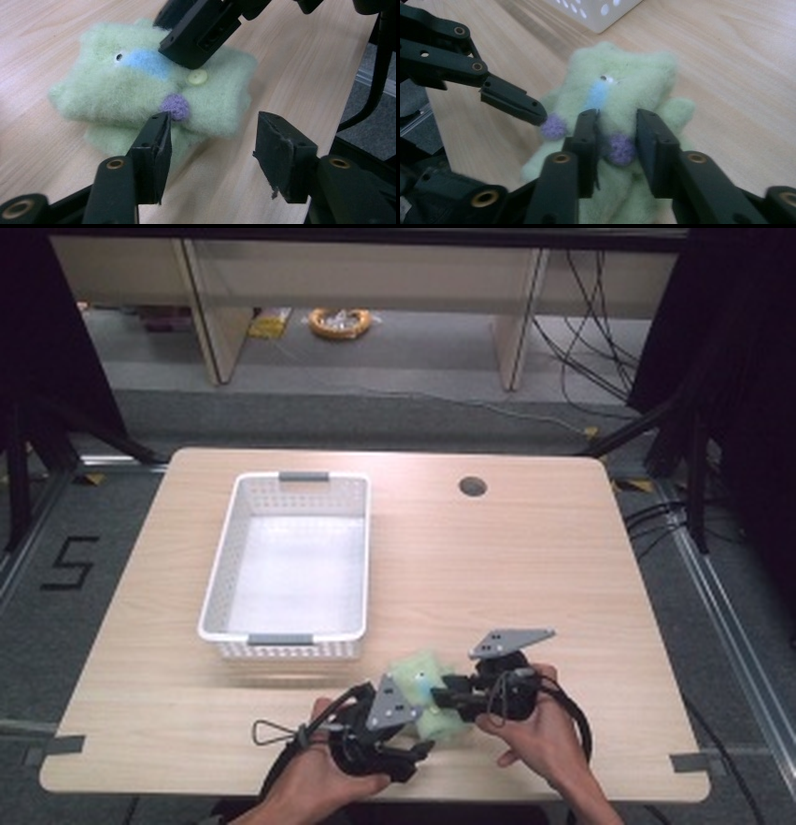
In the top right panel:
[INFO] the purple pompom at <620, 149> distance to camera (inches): 3
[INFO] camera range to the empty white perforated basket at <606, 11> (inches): 7
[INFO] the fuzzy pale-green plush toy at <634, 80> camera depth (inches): 4
